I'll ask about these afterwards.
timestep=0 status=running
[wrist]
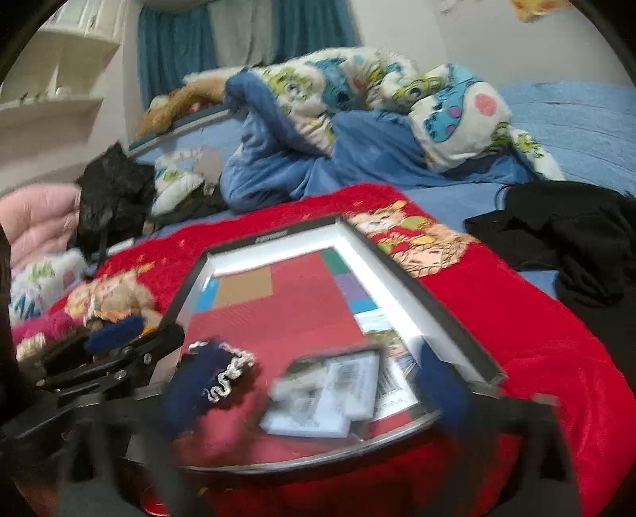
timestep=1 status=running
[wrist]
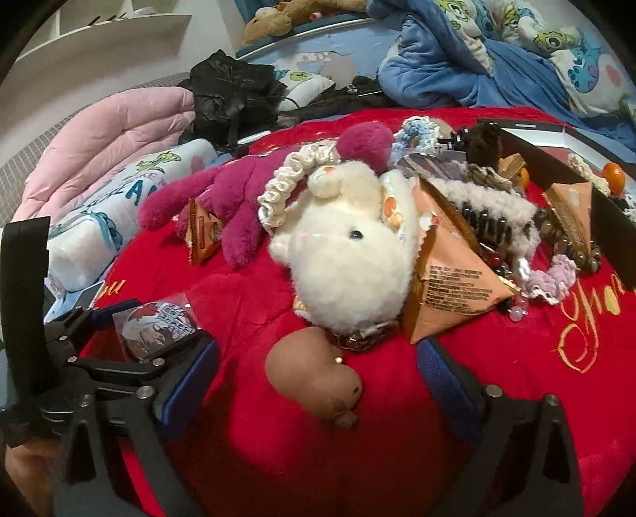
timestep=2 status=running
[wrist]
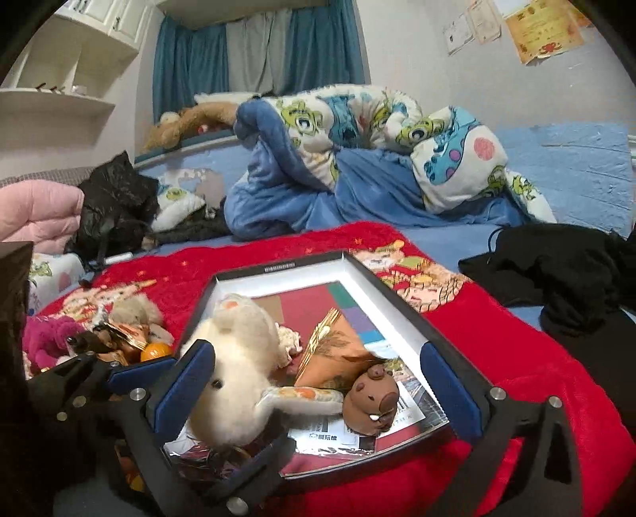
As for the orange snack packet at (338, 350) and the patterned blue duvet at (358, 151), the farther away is the patterned blue duvet.
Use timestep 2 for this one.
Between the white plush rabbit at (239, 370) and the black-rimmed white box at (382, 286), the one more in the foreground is the white plush rabbit.
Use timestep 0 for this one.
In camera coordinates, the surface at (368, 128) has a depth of 70 centimetres.
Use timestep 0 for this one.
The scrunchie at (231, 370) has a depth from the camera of 14 centimetres.
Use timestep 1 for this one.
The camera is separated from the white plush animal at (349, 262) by 9 centimetres.
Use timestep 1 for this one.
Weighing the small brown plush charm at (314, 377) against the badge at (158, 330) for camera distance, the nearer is the small brown plush charm.
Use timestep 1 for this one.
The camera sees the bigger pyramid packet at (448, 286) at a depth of 9 centimetres.
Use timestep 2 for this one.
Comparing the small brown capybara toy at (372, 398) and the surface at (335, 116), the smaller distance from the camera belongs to the small brown capybara toy at (372, 398).
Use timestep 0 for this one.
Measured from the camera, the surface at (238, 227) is 56 centimetres away.
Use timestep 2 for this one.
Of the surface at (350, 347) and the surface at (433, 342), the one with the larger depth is the surface at (350, 347).
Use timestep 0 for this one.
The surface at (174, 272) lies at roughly 41 centimetres from the camera.
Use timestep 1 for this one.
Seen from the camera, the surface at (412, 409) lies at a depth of 8 centimetres.
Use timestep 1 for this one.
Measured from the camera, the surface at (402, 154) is 16 centimetres away.
